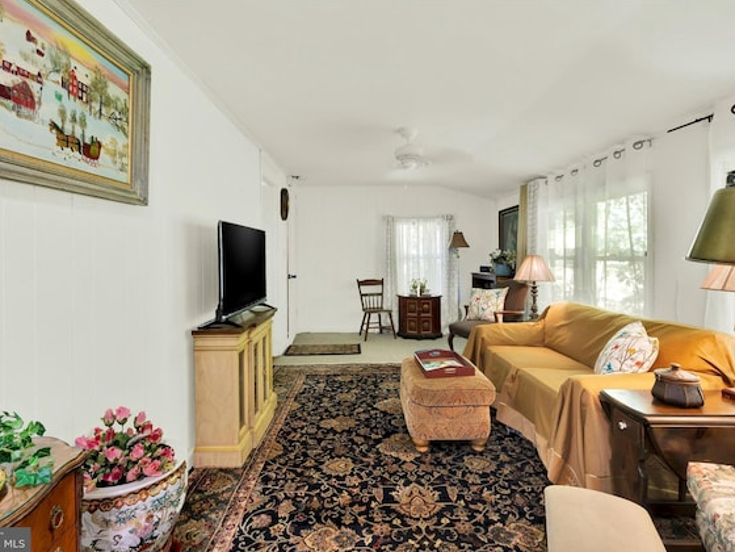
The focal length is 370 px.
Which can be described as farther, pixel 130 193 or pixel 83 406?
pixel 130 193

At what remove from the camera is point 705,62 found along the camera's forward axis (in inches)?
79.6

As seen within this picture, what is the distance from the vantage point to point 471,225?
6571 mm

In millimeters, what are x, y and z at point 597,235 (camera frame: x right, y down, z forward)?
(2179, -379, 3597)

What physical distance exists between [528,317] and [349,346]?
7.96ft

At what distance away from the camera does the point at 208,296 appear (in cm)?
262

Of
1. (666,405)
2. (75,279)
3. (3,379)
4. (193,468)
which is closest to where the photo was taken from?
(3,379)

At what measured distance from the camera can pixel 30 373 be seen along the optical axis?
3.93 feet

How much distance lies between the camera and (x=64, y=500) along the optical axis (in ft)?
2.66

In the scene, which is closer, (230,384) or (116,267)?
(116,267)

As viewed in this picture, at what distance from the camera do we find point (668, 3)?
5.39 feet

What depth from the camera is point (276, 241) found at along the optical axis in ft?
15.8

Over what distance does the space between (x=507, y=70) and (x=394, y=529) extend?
102 inches

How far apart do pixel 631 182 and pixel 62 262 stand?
3889 mm

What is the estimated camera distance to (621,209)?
3.34 metres

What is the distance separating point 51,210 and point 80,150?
26 cm

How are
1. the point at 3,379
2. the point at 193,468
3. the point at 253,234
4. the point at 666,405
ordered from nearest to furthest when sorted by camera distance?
the point at 3,379, the point at 666,405, the point at 193,468, the point at 253,234

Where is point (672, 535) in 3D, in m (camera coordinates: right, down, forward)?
(1.39, 1.19, 1.74)

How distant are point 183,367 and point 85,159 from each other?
49.9 inches

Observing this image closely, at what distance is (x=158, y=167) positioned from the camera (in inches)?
77.9

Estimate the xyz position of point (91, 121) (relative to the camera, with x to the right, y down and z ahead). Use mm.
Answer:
(-1075, -599, 1431)

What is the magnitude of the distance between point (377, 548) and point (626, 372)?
65.5 inches
